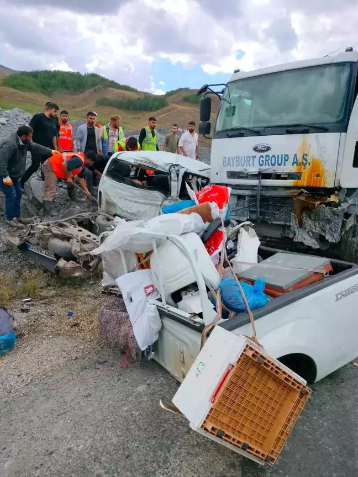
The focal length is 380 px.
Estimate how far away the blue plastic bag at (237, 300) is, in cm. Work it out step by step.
Edges: (220, 297), (270, 297)
Physical size ≈ 32.7 cm
Size in pixels = 270 - 220 = 50 px
Depth = focal length × physical size / size in pixels = 380 × 32.7 / 50 = 248.5 cm
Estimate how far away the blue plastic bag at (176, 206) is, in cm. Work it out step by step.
Edges: (161, 211), (194, 201)
Physical size ≈ 31.8 cm
Size in pixels = √((194 - 161)² + (211 - 201)²) = 34 px
Depth = focal length × physical size / size in pixels = 380 × 31.8 / 34 = 355.4 cm
